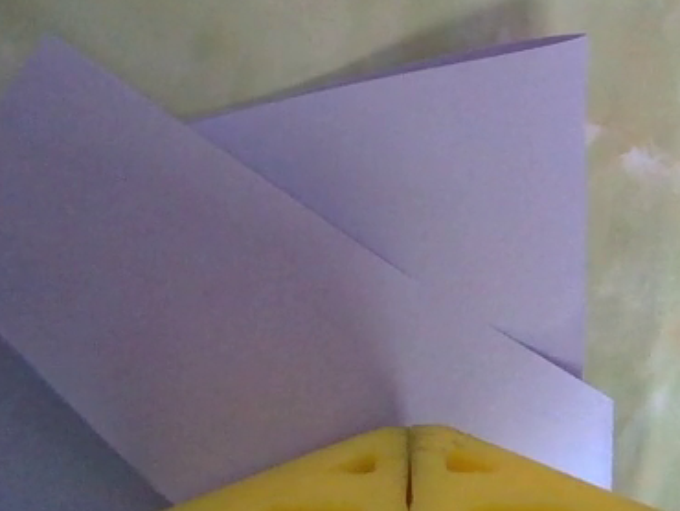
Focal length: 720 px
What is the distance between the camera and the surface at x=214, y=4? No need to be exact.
0.07 m
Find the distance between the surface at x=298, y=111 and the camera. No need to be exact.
0.07 m
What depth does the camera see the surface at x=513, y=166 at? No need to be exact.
0.09 m
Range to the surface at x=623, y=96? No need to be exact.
0.12 m
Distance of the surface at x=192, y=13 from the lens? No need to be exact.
0.07 m
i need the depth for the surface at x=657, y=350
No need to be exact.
0.14 m
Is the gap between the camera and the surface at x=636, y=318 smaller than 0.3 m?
yes
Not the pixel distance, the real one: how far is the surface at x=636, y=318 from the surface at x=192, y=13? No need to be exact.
0.10 m
